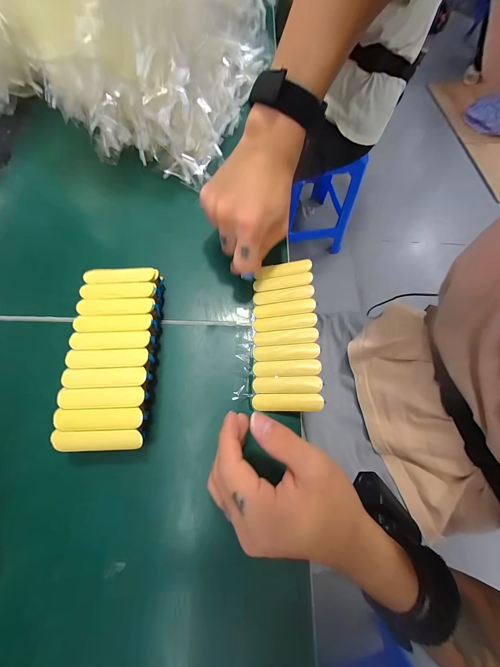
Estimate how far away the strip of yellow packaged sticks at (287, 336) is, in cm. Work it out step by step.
Edge pixels: (276, 265), (288, 413)
Real size ≈ 14.8 cm
Size in the image = √((288 − 276)² + (413 − 265)²) = 148 px
Focal length ≈ 260 px
Depth = focal length × real size ÷ size in the image = 260 × 14.8 ÷ 148 = 26.0 cm
